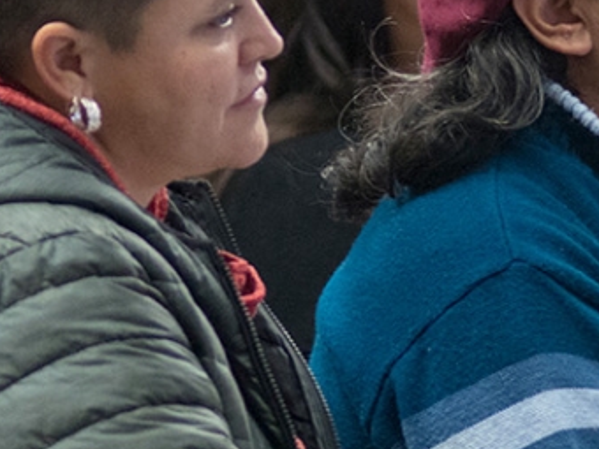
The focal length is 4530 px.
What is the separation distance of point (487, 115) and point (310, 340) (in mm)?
1462

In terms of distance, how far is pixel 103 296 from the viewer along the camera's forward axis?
3.50m

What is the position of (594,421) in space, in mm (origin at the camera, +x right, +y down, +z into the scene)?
(269, 181, 4141)

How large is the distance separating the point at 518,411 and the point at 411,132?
0.45 m

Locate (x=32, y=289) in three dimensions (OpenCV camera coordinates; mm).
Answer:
(-203, 50, 3479)

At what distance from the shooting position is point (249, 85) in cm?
410

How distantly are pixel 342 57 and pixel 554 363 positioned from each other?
87.3 inches

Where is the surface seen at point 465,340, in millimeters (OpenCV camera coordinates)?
(154, 108, 4200)

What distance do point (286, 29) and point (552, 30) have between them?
1744mm

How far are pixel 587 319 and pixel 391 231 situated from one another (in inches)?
12.7

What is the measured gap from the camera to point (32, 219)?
11.6 feet

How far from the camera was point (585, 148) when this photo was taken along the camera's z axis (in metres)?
4.57

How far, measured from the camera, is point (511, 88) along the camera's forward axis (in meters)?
4.53

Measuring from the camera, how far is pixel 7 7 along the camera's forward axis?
12.7 ft

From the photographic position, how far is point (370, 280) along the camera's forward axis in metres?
4.42

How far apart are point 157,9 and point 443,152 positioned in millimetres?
629

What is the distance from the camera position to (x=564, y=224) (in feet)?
14.3

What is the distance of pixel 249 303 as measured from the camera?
4129 millimetres
